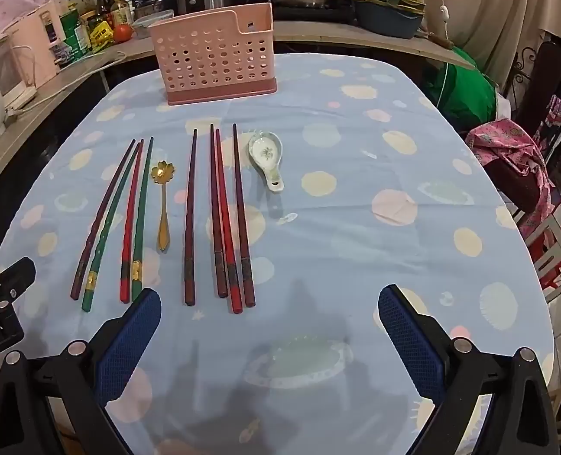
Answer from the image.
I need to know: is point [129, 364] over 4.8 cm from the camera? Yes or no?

yes

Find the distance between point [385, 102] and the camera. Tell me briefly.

The range from the camera to point [385, 102] is 37.0 cm.

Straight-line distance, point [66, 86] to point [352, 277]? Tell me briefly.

As the crow flies, point [66, 86] to point [352, 277] is 62.4 cm.

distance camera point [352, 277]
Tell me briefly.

The z-distance from the camera to point [352, 277] is 20.6 cm.

